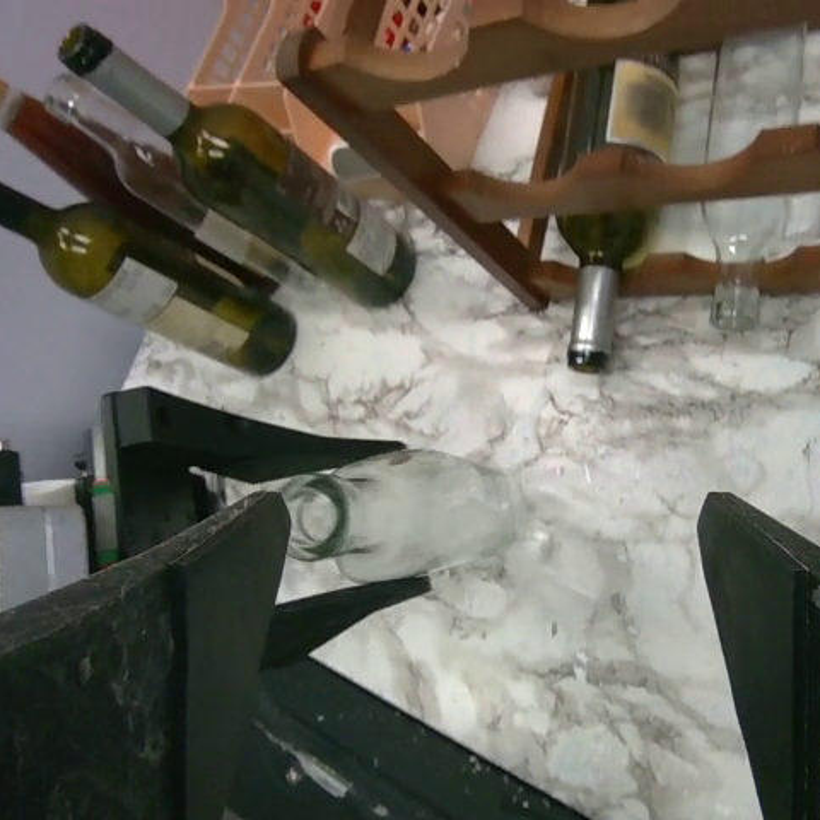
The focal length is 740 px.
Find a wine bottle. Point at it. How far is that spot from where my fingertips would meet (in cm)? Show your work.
Where the fingertips would meet: pixel (495, 509), depth ≈ 14.9 cm
Wine bottle: pixel (111, 263), depth ≈ 54.1 cm
Ahead = object depth − fingertip depth = 54.1 − 14.9 = 39.2 cm
Right of the fingertips ≈ -29.6 cm
Down from the fingertips ≈ -13.0 cm
Total distance = √(ahead² + right² + down²) = √(39.2² + (-29.6)² + (-13.0)²) = 50.8 cm
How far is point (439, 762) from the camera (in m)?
0.495
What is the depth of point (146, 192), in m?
0.559
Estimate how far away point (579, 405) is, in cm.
52.6
